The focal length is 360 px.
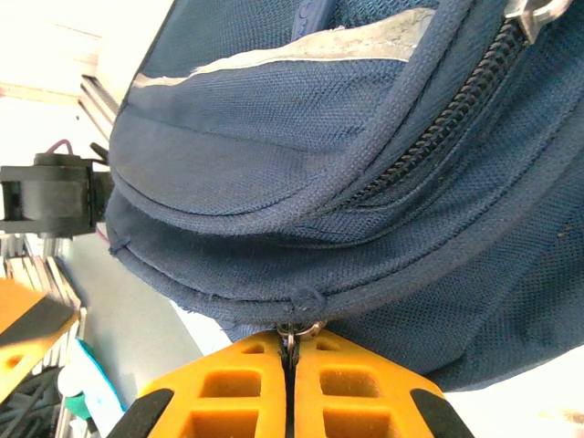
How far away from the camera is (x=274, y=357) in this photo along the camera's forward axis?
7.4 centimetres

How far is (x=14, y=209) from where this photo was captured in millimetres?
348

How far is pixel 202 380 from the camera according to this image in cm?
6.6

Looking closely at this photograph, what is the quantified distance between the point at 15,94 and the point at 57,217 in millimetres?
372

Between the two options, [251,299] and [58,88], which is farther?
[58,88]

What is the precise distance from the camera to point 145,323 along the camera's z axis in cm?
51.0

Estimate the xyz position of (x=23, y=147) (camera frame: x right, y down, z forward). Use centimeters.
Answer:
(-47.8, -12.5, 63.9)

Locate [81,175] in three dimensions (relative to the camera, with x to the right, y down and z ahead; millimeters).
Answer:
(-215, -42, 368)

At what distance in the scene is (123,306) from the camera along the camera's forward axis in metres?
0.561

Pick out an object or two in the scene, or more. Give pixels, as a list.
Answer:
- small metal ring (290, 330)

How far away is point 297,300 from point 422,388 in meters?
0.028

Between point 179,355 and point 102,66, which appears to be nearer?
point 179,355

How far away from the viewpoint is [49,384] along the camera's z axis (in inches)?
28.95

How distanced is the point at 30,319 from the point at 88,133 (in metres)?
0.608

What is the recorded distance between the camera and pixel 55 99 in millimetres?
623

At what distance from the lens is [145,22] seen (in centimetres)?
45.6

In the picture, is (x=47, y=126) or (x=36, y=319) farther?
(x=47, y=126)

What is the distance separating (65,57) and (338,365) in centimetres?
71.2
